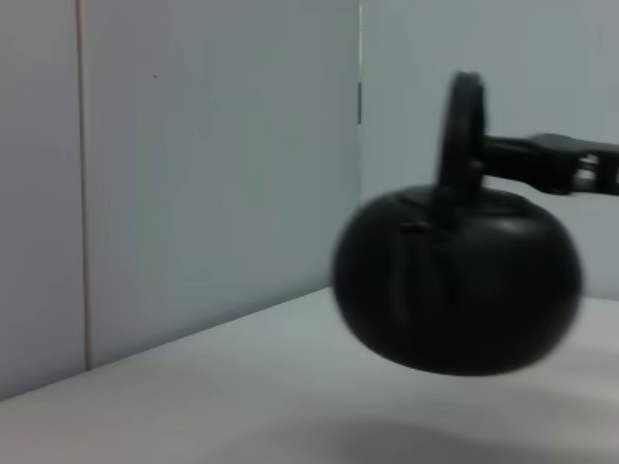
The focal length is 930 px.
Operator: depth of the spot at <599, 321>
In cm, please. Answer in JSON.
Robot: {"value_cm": 81.0}
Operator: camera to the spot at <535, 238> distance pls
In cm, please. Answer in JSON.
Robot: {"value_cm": 42.4}
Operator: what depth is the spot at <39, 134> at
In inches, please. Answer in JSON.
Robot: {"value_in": 24.4}
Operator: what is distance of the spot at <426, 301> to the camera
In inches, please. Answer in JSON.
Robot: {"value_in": 16.5}
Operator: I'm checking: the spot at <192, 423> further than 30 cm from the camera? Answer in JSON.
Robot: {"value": true}
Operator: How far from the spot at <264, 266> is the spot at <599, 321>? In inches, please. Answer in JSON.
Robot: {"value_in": 11.5}
